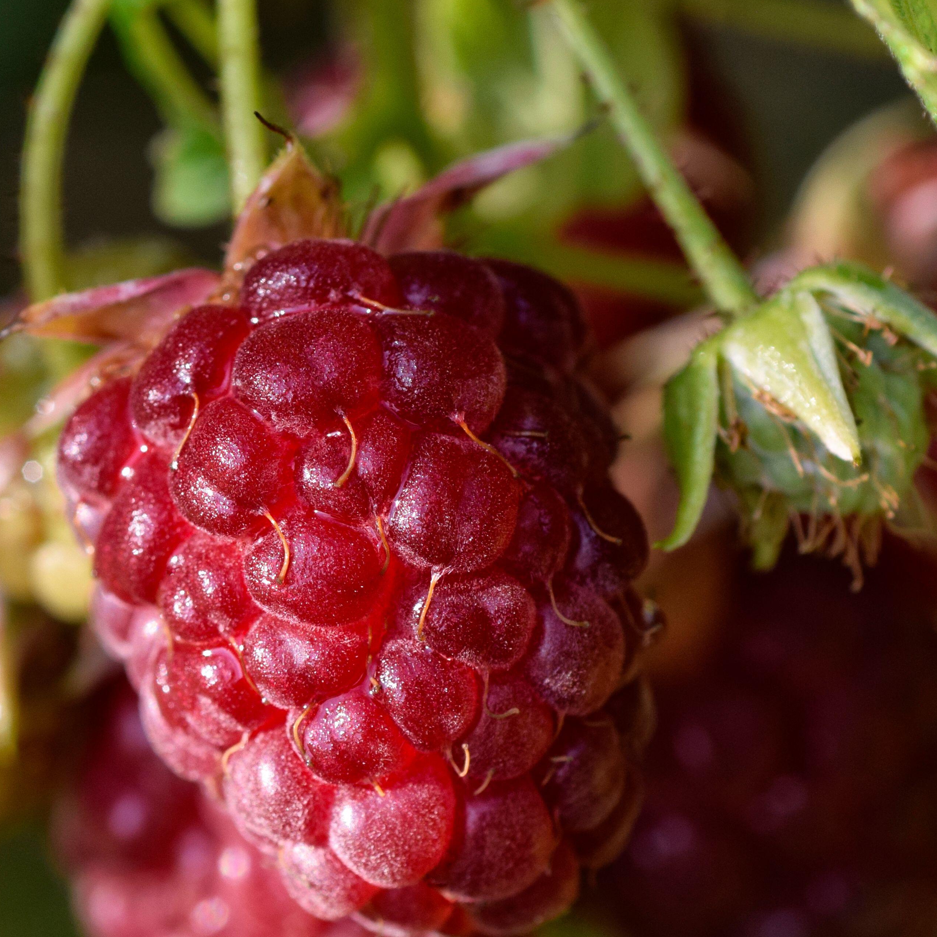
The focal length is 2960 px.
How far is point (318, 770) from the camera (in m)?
0.091
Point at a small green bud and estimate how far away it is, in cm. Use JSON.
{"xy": [818, 411], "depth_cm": 9.2}
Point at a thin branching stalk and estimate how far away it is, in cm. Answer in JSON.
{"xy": [590, 57], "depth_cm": 9.8}
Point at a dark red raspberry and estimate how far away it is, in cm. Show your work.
Location: (377, 583)
Edge pixels: (271, 253), (495, 926)
Size in the image = √((495 − 271)² + (926 − 253)²) = 709 px
Physical size ≈ 2.2 cm
Depth = focal length × physical size ÷ size in the image = 2960 × 2.2 ÷ 709 = 9.2 cm
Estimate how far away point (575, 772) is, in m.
0.092
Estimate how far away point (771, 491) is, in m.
0.097
